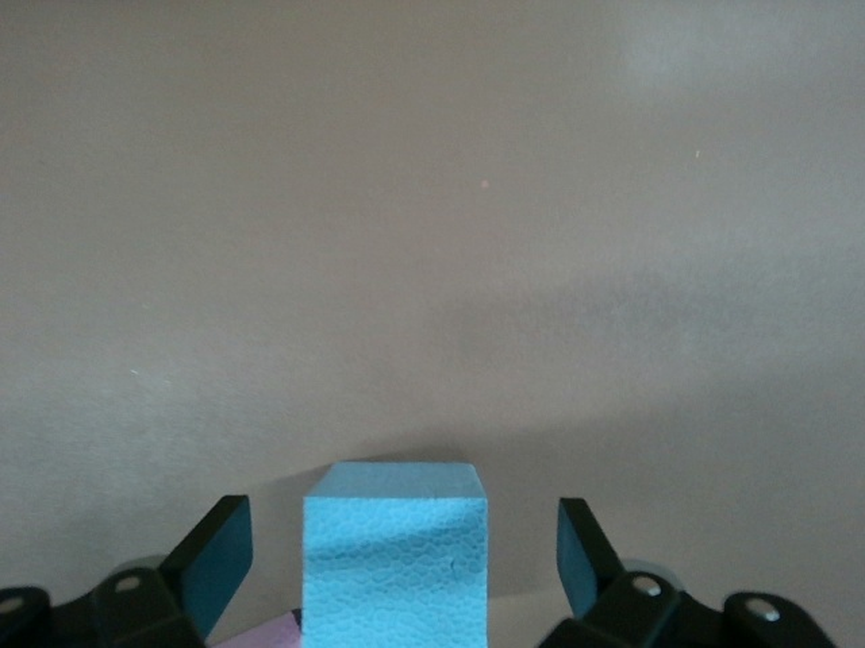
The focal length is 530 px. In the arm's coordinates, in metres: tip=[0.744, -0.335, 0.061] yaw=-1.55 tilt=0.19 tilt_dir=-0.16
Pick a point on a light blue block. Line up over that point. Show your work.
Light blue block: at (393, 551)
Spot straight below the gripper: (404, 525)
Offset right in the image ≈ -0.003 m
Offset up in the image ≈ -0.008 m
Image right, in the arm's axes = (cos(yaw), sin(yaw)) = (cos(-1.55), sin(-1.55)) = (0.021, -1.000)
Image up, in the arm's axes = (-sin(yaw), cos(yaw)) = (1.000, 0.021)
Move = offset right × image right + offset up × image up = -0.003 × (0.021, -1.000) + (-0.008) × (1.000, 0.021) = (-0.008, 0.003) m
Goal = tip + move = (0.744, -0.335) + (-0.008, 0.003) = (0.736, -0.332) m
Length of the move = √((-0.008)² + 0.003²) = 0.009 m
Lined up before the move (within 0.02 m)? 0.009 < 0.02, so yes
